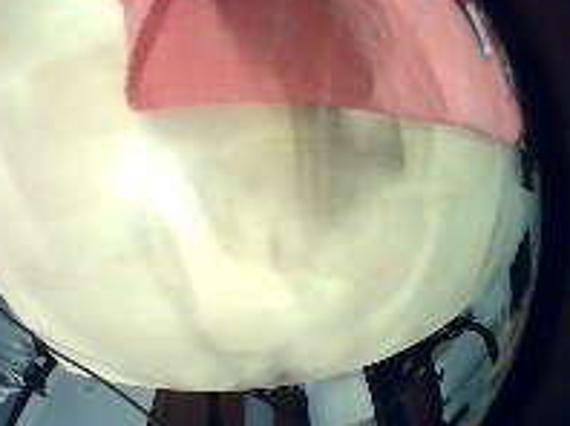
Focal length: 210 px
### Of point [344, 153] and point [125, 145], which is a longer way from the camera?
point [344, 153]

### Between point [344, 153] and point [84, 182], what's the distance? A rough figure will do. Spell it out.
six inches

### I need to know which is nearer the camera, point [84, 182] or point [349, 185].
point [84, 182]

### Say which is nearer to the lens: point [76, 35] or point [125, 260].
point [76, 35]

